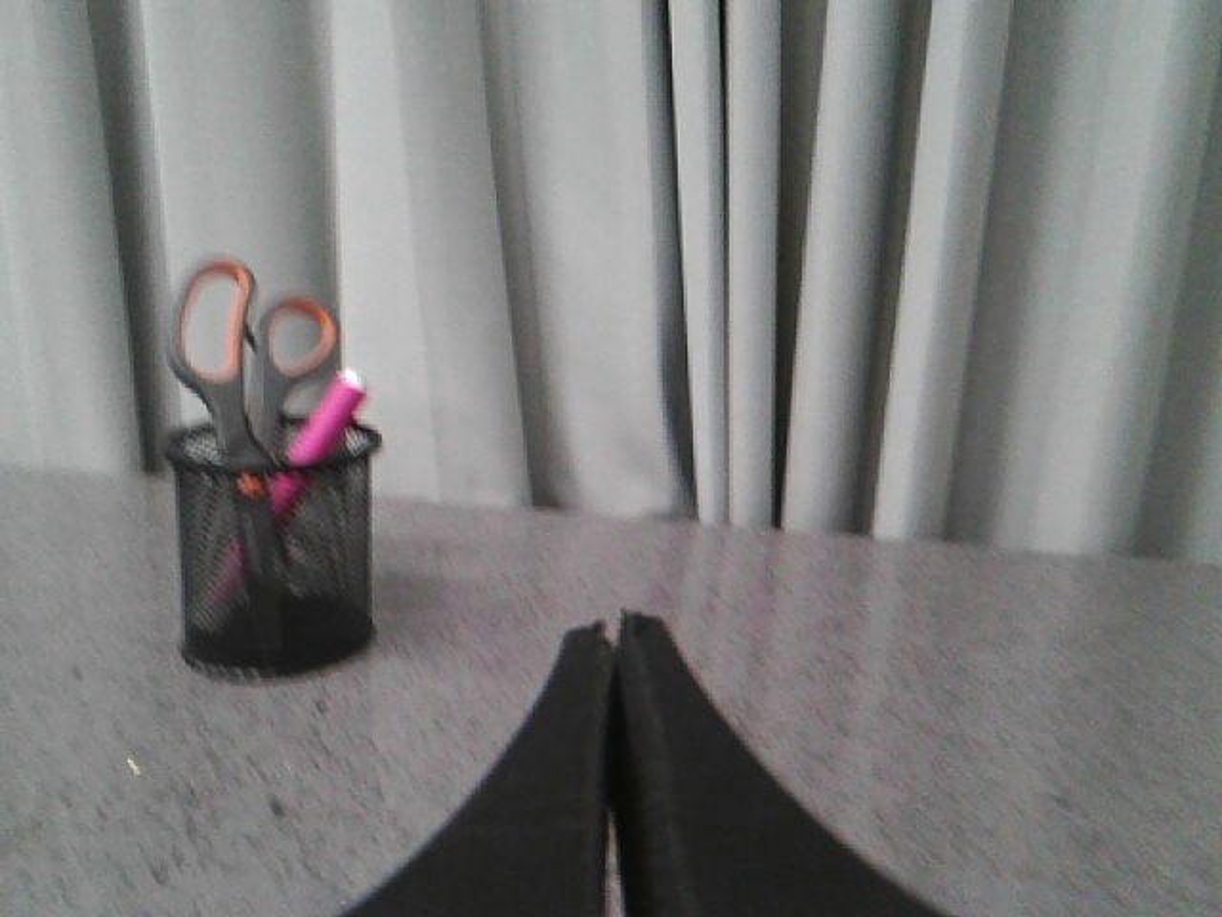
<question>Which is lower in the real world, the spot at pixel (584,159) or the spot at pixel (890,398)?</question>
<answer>The spot at pixel (890,398)</answer>
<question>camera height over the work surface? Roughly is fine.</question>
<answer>196 millimetres</answer>
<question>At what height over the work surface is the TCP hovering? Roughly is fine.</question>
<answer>138 millimetres</answer>
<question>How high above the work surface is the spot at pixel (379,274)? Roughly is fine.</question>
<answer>151 millimetres</answer>
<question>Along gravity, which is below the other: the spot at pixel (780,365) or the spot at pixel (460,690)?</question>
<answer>The spot at pixel (460,690)</answer>
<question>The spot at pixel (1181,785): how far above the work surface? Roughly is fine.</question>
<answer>0 millimetres</answer>
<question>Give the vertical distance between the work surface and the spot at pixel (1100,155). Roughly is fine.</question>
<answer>238 millimetres</answer>
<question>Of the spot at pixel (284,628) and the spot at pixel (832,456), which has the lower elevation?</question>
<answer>The spot at pixel (284,628)</answer>
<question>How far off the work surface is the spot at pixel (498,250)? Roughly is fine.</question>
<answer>169 millimetres</answer>
